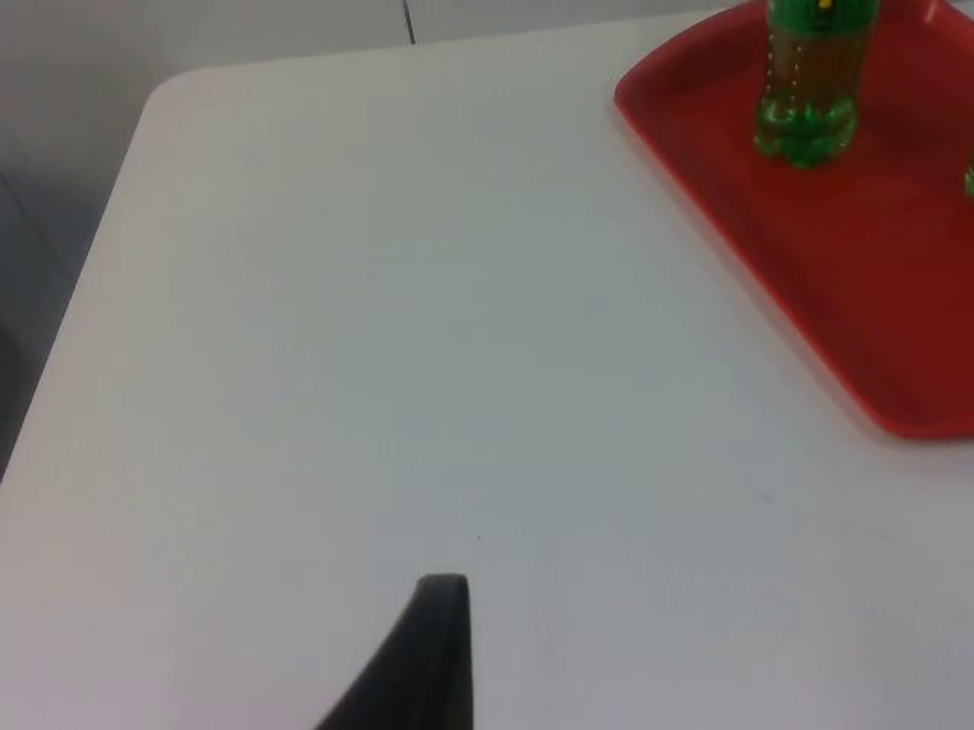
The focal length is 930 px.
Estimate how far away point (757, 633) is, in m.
0.405
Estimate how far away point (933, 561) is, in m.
0.417
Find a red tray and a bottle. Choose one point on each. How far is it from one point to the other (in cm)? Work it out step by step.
Red tray: pixel (860, 242), depth ≈ 54.7 cm
Bottle: pixel (816, 37), depth ≈ 52.2 cm
Offset across the image ≈ 11.5 cm
Depth offset = 54.7 - 52.2 = 2.5 cm
Total distance = √(offset across the image² + depth offset²) = √(11.5² + 2.5²) = 11.8 cm
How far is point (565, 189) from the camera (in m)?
0.610
